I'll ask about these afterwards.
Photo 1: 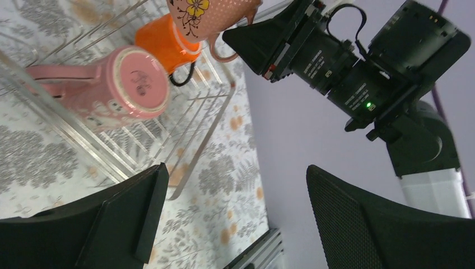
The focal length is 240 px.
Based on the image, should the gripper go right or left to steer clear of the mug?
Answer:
right
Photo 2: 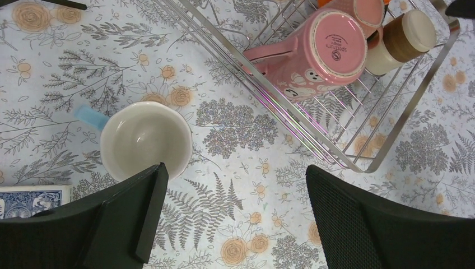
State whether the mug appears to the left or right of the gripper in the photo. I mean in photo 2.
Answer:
right
